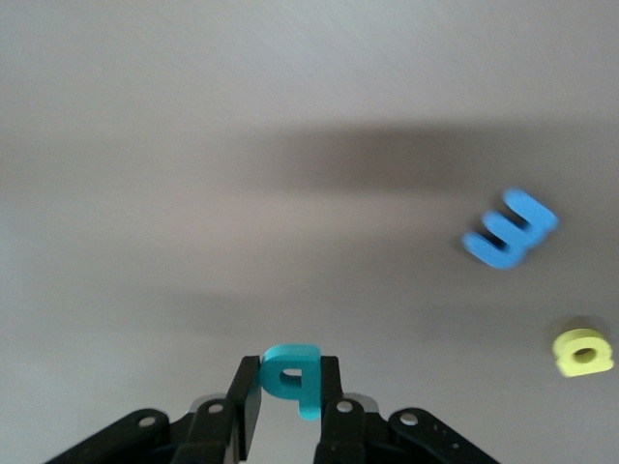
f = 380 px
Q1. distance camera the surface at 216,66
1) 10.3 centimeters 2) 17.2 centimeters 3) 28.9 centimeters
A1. 2

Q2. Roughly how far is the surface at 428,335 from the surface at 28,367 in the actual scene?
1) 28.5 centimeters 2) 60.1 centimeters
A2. 1

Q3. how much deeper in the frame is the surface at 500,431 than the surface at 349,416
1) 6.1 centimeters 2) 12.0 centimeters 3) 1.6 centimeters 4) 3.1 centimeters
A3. 2

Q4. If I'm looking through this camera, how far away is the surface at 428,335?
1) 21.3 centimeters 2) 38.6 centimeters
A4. 1

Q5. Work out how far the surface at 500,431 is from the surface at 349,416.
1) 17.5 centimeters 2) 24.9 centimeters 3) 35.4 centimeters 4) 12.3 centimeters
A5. 1

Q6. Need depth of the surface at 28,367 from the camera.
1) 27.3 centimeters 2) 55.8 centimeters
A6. 1

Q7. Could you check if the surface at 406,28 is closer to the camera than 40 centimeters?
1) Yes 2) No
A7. 1

